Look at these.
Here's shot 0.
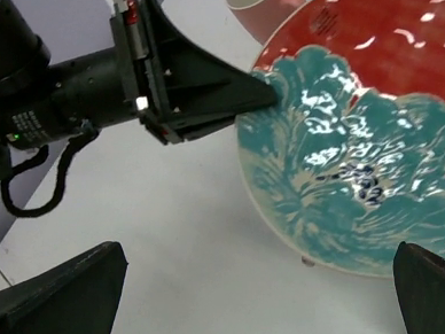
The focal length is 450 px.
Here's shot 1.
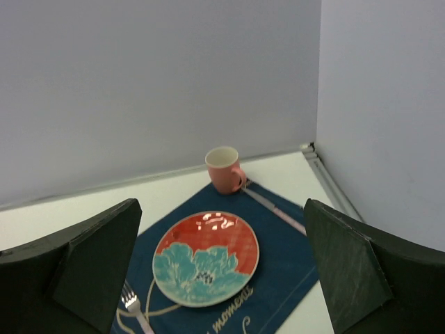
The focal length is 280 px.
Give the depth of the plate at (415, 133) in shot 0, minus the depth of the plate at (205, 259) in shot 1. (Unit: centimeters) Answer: -27.3cm
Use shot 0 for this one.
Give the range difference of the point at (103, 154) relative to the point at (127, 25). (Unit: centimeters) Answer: About 38.1cm
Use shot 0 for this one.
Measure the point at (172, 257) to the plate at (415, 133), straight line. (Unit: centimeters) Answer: About 33.4cm
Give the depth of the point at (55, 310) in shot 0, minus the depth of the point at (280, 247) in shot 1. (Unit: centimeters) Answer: -45.3cm
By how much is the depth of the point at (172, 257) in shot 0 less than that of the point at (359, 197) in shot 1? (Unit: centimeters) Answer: 8.3cm
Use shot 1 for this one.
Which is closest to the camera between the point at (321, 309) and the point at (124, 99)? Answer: The point at (321, 309)
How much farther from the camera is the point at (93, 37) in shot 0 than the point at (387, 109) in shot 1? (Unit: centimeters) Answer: 35.3cm
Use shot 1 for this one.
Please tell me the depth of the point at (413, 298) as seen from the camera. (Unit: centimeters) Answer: About 6.3cm
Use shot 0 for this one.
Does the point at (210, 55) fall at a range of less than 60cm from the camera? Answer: Yes
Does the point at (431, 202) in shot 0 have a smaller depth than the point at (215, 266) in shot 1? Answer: Yes
